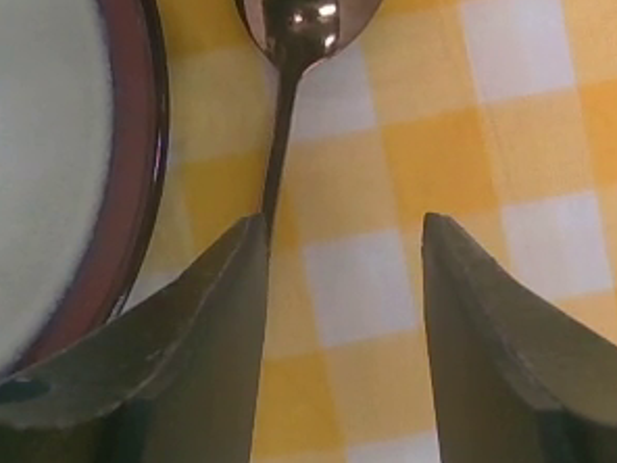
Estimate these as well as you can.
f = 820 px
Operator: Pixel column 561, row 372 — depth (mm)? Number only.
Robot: 80
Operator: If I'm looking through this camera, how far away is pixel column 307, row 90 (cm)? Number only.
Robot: 19.6
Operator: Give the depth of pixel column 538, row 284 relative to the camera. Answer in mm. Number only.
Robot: 201
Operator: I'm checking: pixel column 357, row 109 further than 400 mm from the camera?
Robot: no
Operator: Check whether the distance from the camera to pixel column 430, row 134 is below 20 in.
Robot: yes
